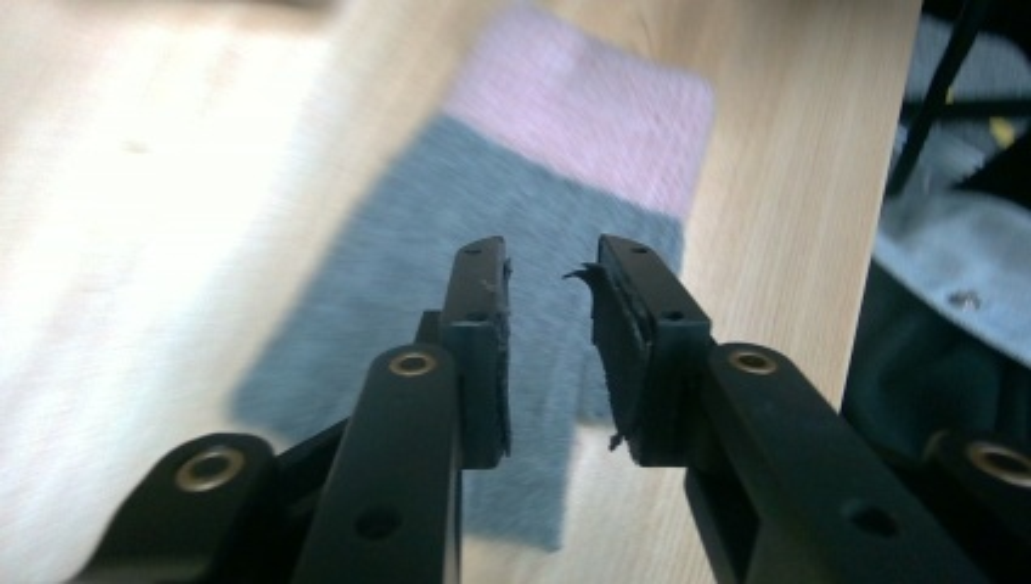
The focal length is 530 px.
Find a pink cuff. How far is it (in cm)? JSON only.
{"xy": [604, 115], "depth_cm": 16.7}
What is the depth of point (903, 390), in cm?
20.4
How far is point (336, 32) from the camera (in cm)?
16.7
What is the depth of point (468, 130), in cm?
15.5
